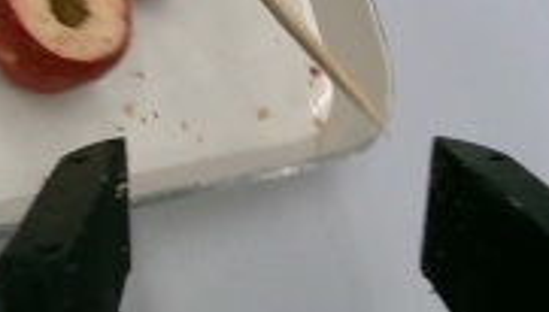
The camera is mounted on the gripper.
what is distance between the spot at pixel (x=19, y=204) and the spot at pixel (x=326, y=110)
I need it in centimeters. 9.8cm
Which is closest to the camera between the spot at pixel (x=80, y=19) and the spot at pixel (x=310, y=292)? the spot at pixel (x=80, y=19)
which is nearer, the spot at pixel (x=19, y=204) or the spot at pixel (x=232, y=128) the spot at pixel (x=19, y=204)
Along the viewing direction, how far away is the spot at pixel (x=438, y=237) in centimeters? 10.1cm
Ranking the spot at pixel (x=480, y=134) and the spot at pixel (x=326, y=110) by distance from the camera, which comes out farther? the spot at pixel (x=480, y=134)
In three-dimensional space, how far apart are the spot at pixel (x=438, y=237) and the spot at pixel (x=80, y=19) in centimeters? 8.1cm
